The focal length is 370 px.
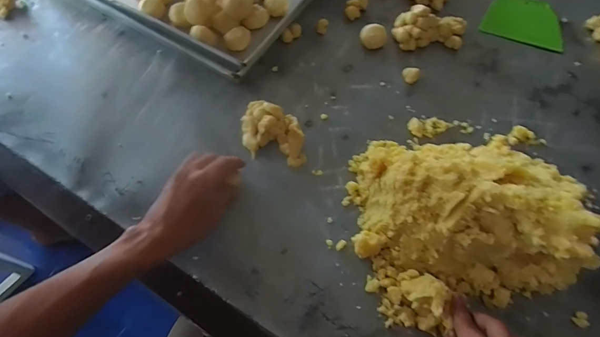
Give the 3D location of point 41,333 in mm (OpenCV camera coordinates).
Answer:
(-231, 147, 314)

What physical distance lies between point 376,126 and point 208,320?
33.8 cm

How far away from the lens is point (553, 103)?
55.7 cm

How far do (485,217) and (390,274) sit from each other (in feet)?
0.393

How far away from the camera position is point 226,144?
50.8cm

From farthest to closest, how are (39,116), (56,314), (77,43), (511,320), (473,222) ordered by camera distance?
1. (77,43)
2. (39,116)
3. (511,320)
4. (473,222)
5. (56,314)

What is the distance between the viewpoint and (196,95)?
0.549m

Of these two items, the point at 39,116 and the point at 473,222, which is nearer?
the point at 473,222

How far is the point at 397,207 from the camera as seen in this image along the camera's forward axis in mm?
425

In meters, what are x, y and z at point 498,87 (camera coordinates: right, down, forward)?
(0.300, -0.124, 0.574)

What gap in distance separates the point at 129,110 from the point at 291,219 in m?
0.291

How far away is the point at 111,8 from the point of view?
1.925 feet

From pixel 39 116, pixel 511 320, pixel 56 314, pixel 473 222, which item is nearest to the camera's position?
pixel 56 314

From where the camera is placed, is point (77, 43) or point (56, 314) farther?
point (77, 43)

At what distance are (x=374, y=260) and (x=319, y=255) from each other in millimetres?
65

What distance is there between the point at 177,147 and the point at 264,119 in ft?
0.422

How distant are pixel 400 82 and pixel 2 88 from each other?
60.3cm

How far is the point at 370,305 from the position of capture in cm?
41.9

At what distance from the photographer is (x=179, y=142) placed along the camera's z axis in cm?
50.7

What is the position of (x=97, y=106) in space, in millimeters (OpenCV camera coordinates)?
(-299, -92, 524)

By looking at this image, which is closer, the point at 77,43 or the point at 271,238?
the point at 271,238

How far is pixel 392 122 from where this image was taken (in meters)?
0.537

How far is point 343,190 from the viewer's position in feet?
1.587
